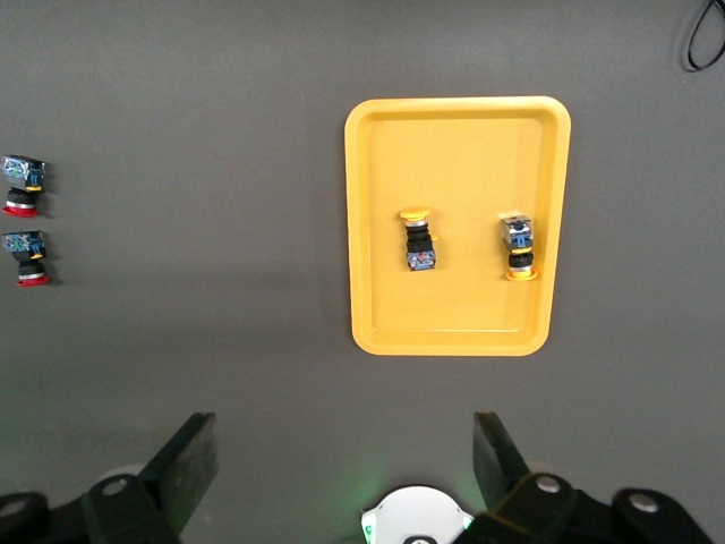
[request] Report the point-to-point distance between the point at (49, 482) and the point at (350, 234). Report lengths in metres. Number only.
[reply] 0.714
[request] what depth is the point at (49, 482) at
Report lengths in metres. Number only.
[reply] 0.770
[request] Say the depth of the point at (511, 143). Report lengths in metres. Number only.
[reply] 0.546
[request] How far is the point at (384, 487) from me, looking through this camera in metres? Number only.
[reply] 0.721
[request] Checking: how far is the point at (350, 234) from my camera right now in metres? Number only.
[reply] 0.569
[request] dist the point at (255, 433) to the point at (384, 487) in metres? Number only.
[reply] 0.231
